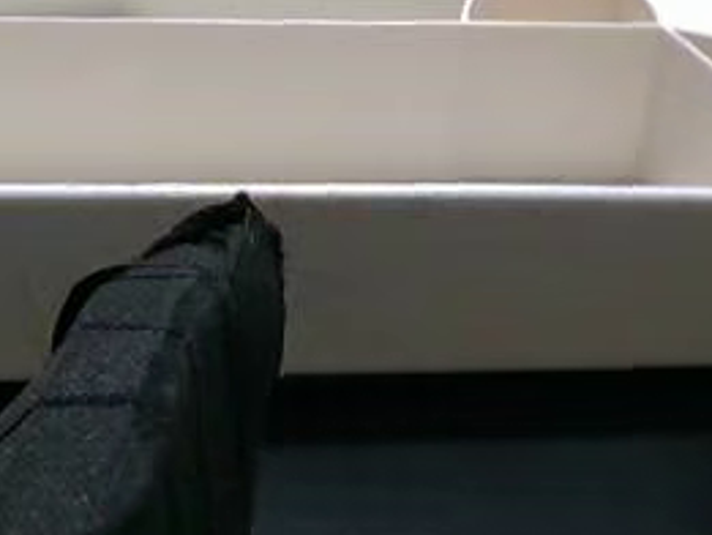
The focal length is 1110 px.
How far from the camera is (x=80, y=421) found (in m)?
0.070

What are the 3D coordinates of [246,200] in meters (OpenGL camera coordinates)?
(-0.010, 0.006, -0.102)

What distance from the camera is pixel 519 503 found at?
0.163m

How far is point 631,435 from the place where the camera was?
17.1cm

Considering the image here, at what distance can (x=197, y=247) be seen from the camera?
0.301ft

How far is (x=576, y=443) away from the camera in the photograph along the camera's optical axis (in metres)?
0.170

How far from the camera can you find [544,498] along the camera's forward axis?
164 millimetres

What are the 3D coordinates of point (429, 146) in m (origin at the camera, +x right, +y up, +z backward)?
(0.013, 0.022, -0.199)

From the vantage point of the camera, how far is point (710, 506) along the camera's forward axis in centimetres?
16.2

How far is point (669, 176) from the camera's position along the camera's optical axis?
7.75 inches

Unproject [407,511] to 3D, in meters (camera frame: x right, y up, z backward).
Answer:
(0.008, -0.034, -0.162)

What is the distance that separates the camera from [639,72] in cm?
19.2
